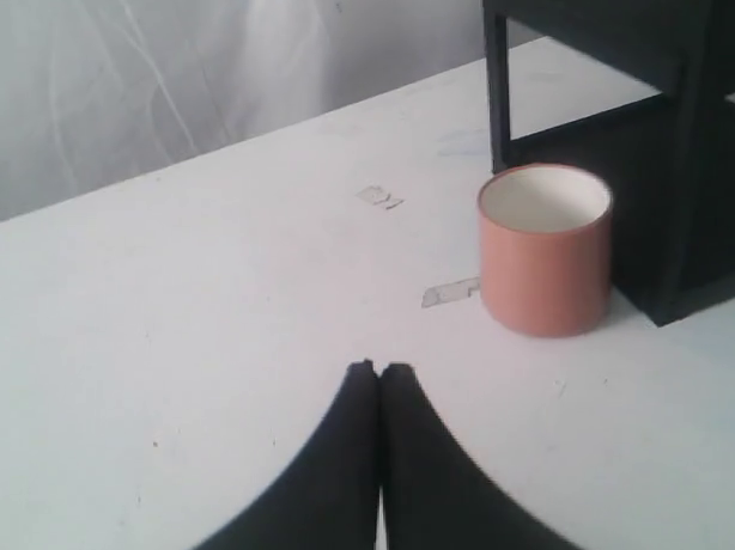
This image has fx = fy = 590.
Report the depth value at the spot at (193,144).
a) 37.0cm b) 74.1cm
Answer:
b
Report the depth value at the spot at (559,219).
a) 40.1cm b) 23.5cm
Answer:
a
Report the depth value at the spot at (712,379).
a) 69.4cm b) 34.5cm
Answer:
b
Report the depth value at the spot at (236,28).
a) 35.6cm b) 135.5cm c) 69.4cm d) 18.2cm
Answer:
c
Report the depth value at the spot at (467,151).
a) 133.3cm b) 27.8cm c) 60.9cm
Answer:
c
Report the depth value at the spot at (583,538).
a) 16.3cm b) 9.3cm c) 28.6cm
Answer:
c
